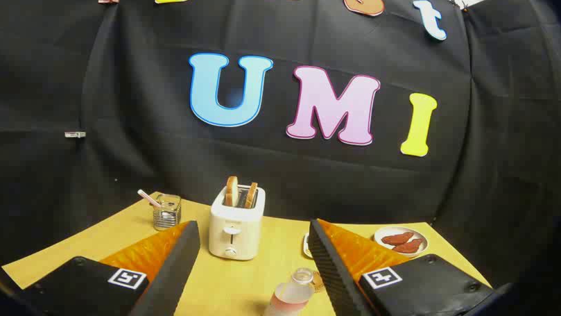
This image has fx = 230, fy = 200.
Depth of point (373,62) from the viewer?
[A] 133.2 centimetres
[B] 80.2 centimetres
B
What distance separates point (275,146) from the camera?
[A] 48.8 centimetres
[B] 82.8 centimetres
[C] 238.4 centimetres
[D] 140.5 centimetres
B
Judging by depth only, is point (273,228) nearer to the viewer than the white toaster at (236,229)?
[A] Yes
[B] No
B
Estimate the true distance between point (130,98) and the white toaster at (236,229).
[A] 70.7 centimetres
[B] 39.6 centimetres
A
